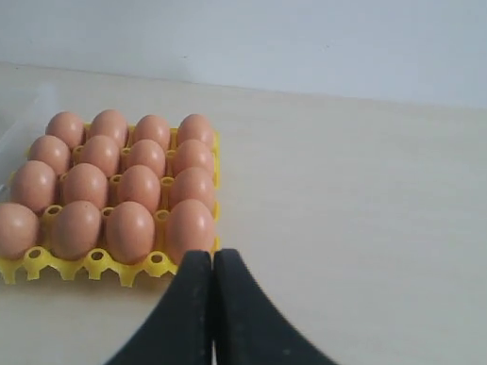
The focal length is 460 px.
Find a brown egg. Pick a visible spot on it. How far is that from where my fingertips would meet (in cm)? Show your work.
Where the fingertips would meet: pixel (211, 285), depth ≈ 12.0 cm
Brown egg: pixel (191, 224), depth ≈ 38.2 cm
Forward = object depth - fingertip depth = 38.2 - 12.0 = 26.2 cm
Right of the fingertips ≈ -1.3 cm
Down from the fingertips ≈ 2.4 cm
Distance = √(forward² + right² + down²) = √(26.2² + (-1.3)² + 2.4²) = 26.3 cm
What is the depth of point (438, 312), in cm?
40.0
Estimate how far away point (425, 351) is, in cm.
36.9
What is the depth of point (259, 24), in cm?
68.7
